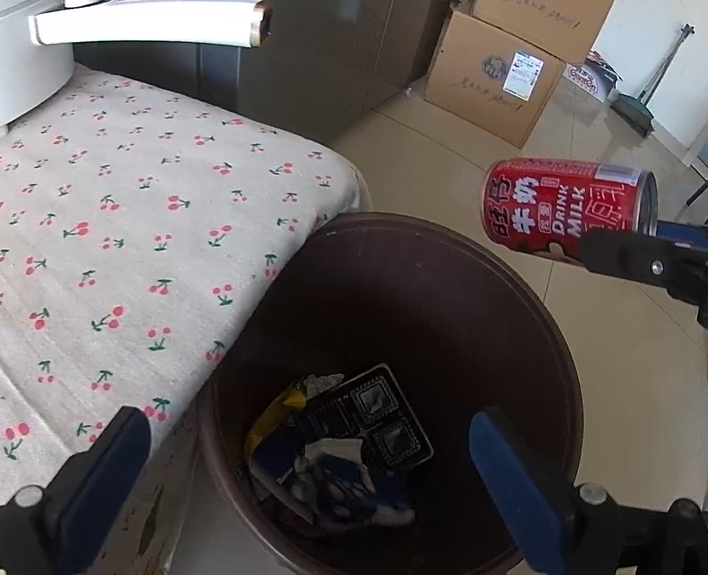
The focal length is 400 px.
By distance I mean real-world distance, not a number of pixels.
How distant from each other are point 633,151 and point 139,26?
6.724 feet

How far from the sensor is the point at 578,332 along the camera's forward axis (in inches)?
27.02

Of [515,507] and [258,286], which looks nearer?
[515,507]

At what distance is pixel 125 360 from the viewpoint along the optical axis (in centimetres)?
15.7

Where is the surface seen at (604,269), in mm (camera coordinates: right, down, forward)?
(106, -8, 144)

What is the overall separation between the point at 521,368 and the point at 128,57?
0.62m

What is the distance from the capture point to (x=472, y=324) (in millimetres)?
335

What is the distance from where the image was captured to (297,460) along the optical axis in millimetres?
385

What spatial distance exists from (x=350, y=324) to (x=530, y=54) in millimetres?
898

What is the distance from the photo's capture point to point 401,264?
326 millimetres

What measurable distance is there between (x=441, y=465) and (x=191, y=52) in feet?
1.87

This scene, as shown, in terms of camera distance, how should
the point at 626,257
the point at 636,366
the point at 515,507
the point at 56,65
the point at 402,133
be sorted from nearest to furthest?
1. the point at 515,507
2. the point at 626,257
3. the point at 56,65
4. the point at 636,366
5. the point at 402,133

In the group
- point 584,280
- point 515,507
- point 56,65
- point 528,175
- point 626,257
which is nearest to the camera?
point 515,507

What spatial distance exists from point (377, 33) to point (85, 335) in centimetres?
73.3

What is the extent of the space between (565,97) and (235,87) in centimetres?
181.0

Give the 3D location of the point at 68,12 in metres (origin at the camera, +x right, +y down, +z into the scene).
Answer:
(-0.216, -0.225, 0.197)

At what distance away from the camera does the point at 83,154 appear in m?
0.24

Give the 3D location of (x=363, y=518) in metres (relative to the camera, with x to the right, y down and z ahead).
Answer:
(0.016, 0.238, 0.362)

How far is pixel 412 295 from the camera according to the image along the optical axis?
351mm

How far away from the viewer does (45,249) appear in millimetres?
182

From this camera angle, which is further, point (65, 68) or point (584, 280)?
point (584, 280)

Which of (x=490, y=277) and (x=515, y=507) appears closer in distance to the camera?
(x=515, y=507)

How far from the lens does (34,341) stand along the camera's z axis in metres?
0.15
